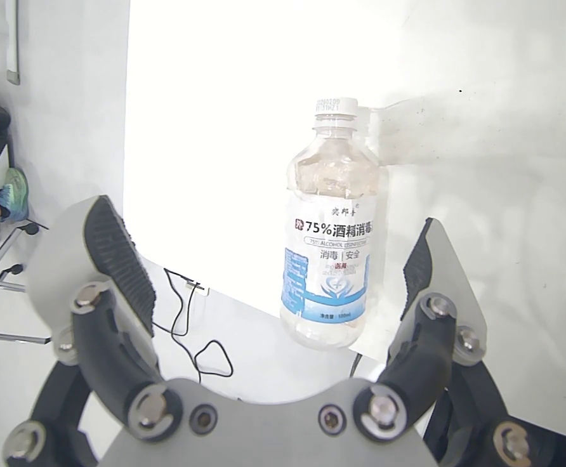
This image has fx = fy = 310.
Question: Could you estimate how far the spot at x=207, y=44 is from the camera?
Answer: 26.1 centimeters

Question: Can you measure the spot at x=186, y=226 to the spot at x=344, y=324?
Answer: 19.6 centimeters

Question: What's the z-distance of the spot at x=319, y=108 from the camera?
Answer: 19.6 centimeters

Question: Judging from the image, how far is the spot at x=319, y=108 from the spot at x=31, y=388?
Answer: 272.9 centimeters

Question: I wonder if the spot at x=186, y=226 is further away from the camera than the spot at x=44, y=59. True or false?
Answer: false

